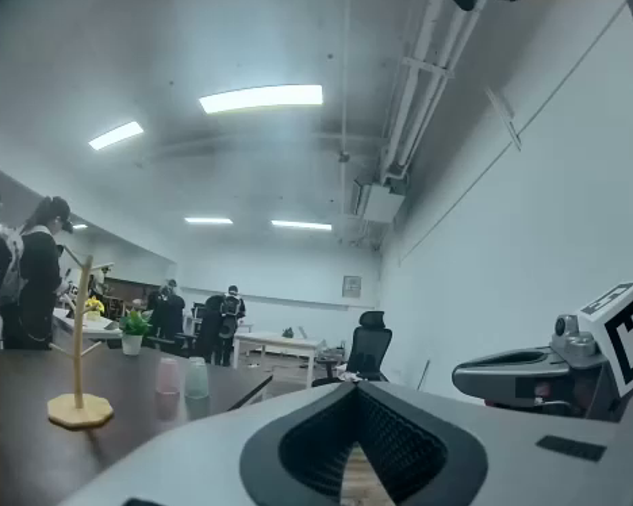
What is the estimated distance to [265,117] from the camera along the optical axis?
263.7cm

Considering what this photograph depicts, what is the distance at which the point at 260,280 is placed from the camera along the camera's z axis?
524.1cm

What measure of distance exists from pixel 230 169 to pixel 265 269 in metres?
2.58

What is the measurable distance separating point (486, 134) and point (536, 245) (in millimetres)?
1013

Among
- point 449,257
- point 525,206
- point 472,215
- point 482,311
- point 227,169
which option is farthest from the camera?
point 227,169

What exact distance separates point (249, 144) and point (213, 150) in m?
0.64

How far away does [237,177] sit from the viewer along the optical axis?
388.0 centimetres

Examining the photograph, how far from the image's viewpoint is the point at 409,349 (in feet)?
7.74

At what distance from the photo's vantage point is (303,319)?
492.8 centimetres

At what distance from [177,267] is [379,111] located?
6012 mm

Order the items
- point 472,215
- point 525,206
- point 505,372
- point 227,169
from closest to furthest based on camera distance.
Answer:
point 505,372 < point 525,206 < point 472,215 < point 227,169

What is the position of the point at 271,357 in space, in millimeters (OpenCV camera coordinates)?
(-1136, 2438, 4445)

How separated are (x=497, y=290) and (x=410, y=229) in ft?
6.87

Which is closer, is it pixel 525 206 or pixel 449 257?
pixel 525 206

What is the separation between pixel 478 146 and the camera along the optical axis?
4.259 feet

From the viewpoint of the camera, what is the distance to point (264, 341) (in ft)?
7.31

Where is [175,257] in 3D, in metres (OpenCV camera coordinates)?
(-3.882, 0.029, 5.222)

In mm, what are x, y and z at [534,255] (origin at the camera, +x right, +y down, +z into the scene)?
(1142, -37, 728)

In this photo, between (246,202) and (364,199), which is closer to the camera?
(364,199)

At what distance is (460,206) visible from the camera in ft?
5.19

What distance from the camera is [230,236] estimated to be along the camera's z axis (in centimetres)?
563.2

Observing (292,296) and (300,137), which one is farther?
(292,296)

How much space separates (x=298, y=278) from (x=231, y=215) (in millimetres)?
2305
